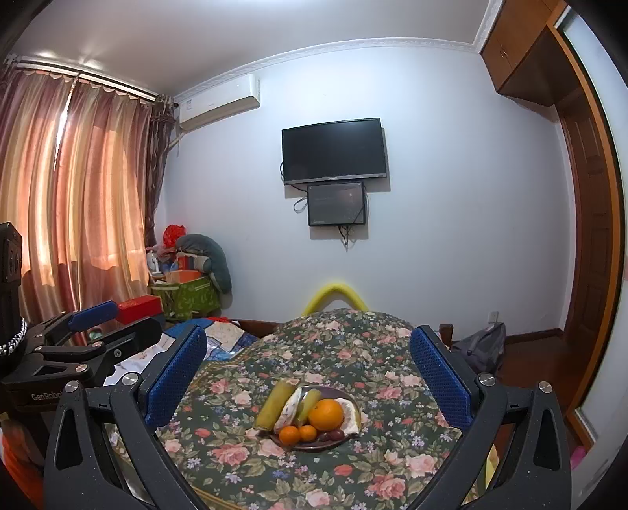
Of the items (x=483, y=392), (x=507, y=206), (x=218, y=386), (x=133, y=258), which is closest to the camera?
(x=483, y=392)

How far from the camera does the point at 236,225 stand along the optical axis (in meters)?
1.895

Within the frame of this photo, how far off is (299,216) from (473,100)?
5.561 feet

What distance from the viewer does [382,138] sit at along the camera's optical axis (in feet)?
4.816

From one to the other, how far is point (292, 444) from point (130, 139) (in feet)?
8.044

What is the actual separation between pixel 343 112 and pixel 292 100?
438mm

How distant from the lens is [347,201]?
157.7 cm

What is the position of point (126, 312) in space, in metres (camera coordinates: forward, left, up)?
(0.950, 0.956, -0.291)

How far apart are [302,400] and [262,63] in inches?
94.00

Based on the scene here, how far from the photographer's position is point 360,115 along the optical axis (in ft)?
5.083

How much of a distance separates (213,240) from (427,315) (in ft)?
5.977

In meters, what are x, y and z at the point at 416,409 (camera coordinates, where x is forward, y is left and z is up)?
(0.406, -0.221, -0.324)

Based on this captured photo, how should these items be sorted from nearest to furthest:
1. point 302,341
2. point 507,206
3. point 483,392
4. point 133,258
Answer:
1. point 483,392
2. point 302,341
3. point 507,206
4. point 133,258

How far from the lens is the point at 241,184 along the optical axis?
6.071ft

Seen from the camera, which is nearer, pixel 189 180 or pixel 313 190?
pixel 313 190

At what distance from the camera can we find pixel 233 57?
59.64 inches

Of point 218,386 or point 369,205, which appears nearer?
point 218,386

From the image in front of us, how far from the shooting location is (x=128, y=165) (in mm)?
1555

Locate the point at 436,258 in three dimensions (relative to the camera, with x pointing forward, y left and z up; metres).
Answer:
(1.543, -0.856, -0.018)

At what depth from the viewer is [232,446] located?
0.310 m

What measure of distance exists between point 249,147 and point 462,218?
170.7cm

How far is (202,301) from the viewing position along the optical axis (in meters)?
1.730

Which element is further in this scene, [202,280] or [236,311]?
[236,311]
